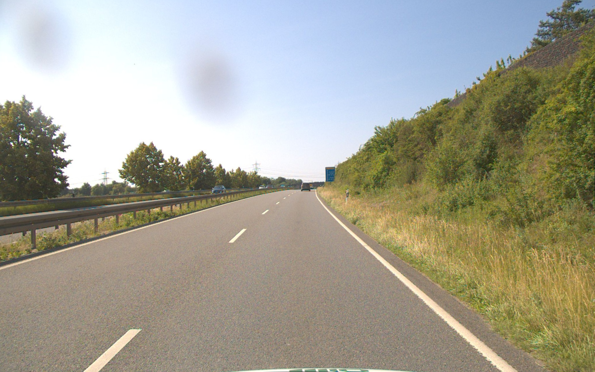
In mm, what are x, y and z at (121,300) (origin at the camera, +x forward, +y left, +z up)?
(6565, 2372, -1470)

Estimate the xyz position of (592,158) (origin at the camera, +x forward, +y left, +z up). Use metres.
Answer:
(12.21, -7.09, 0.56)

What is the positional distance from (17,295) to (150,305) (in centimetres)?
215

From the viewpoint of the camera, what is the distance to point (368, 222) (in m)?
17.3

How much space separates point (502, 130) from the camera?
69.0ft

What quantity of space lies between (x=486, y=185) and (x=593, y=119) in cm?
586

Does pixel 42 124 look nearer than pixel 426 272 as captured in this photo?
No

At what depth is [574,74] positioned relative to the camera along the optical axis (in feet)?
38.4

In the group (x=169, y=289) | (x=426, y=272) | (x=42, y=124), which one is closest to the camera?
(x=169, y=289)

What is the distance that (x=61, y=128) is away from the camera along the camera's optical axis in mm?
40280

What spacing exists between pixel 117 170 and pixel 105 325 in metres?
66.2

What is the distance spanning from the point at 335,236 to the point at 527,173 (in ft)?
19.8

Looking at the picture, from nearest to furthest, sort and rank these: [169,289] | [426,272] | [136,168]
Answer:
[169,289] < [426,272] < [136,168]

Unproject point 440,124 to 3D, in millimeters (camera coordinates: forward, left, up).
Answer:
(32051, -8820, 3571)

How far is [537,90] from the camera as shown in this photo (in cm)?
1888

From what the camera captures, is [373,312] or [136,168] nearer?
[373,312]

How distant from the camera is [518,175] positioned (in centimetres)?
1523

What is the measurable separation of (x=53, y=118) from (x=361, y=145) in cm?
3210

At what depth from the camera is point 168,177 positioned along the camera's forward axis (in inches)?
2730

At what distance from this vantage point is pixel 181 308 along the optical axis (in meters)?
6.24

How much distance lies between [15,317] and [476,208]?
13985 millimetres

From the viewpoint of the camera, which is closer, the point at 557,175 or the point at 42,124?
the point at 557,175

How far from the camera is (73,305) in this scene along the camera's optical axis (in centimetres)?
638
